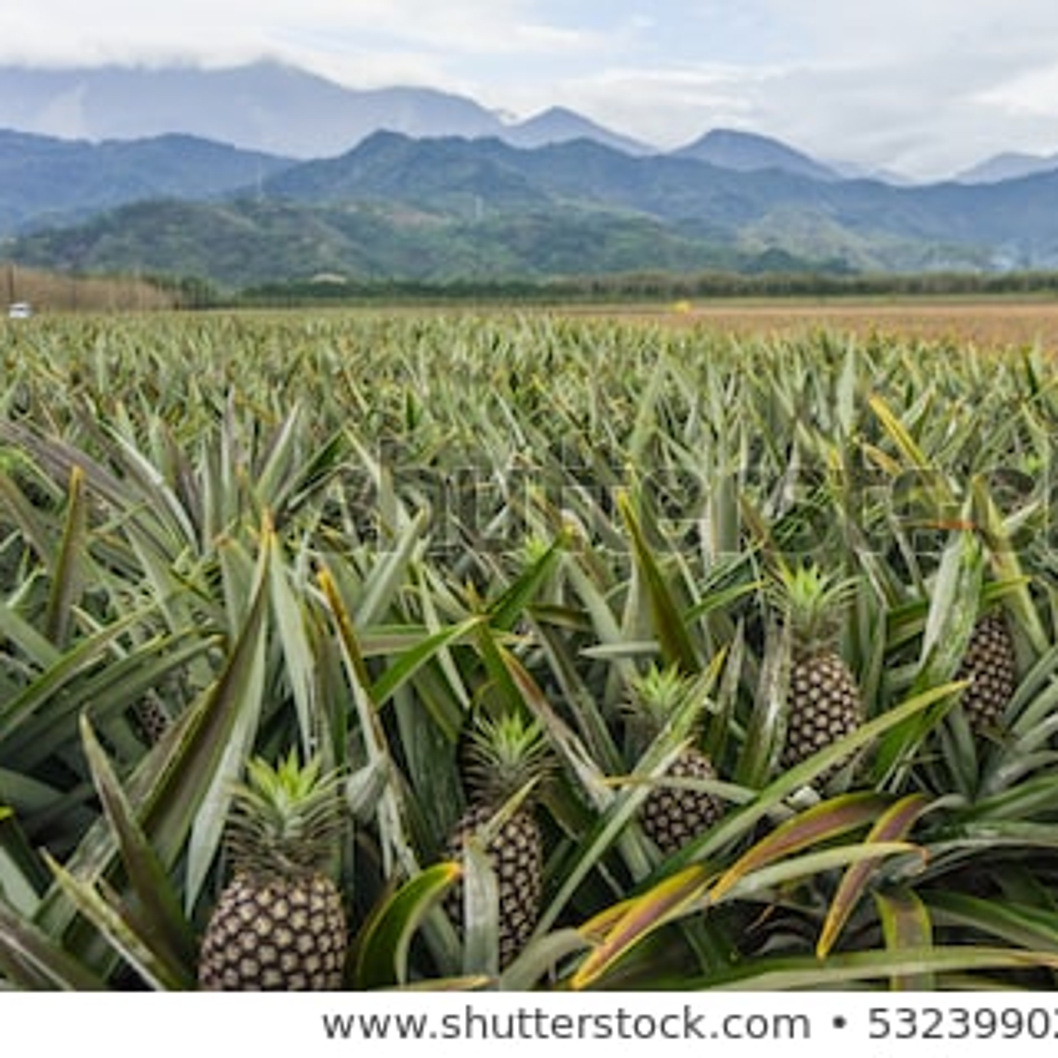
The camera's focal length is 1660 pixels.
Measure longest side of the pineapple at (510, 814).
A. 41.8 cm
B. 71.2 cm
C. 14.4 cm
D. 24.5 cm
D.
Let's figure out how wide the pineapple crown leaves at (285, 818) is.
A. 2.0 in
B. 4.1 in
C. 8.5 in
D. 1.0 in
B.
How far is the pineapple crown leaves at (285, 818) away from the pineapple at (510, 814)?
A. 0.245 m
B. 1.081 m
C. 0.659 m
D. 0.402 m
A.
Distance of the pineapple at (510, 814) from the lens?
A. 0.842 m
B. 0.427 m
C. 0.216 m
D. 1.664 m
D.
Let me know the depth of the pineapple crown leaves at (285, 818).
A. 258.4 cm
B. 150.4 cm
B.
